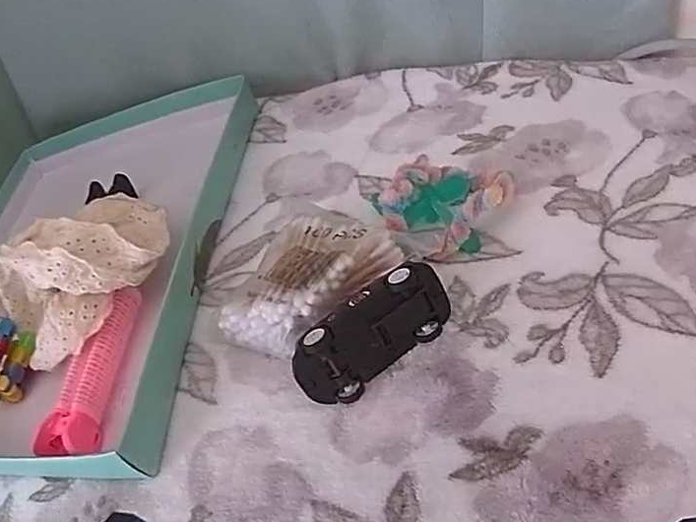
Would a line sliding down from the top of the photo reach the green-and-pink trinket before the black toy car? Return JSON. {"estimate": "yes"}
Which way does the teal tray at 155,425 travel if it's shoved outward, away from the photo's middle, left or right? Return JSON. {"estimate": "left"}
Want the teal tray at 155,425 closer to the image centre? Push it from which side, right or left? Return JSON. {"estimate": "left"}
